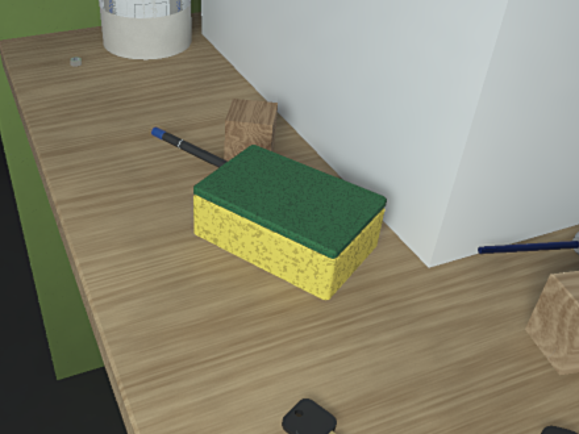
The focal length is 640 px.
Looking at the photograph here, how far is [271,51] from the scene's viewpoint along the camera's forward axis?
515 millimetres

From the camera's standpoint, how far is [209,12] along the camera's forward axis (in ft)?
2.023

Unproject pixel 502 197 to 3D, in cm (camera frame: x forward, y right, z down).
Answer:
(38.2, 11.9, -1.1)

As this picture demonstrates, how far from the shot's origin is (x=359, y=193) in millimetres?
380

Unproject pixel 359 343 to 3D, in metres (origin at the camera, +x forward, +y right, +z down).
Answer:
(0.339, 0.036, 0.066)

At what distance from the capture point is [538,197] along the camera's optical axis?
39.9 cm

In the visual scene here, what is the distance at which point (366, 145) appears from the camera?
16.60 inches

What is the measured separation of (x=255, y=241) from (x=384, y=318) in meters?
0.082

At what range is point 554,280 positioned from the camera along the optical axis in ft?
1.084

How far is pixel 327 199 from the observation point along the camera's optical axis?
0.373m

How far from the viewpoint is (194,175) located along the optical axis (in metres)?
0.448
